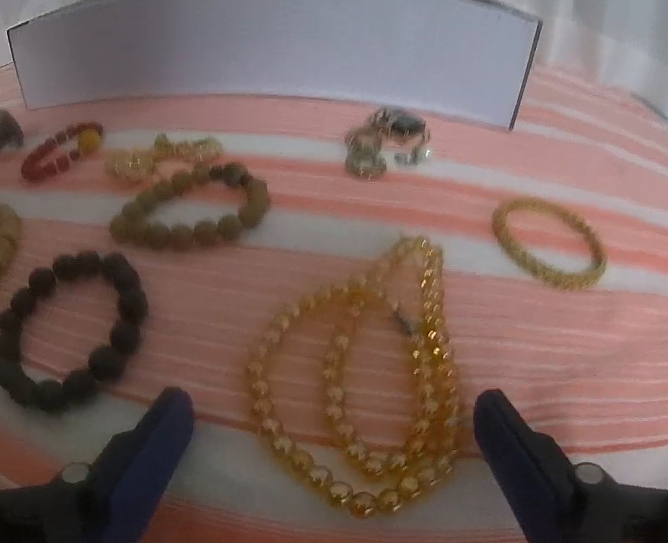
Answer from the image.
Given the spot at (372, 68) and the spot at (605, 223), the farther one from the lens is the spot at (372, 68).
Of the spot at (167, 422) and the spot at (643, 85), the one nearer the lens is the spot at (167, 422).
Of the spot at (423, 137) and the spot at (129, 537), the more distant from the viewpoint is the spot at (423, 137).
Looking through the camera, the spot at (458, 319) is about 15 centimeters away.
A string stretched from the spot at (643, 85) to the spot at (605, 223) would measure 62 centimeters.
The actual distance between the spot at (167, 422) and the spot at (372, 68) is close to 27 centimeters.
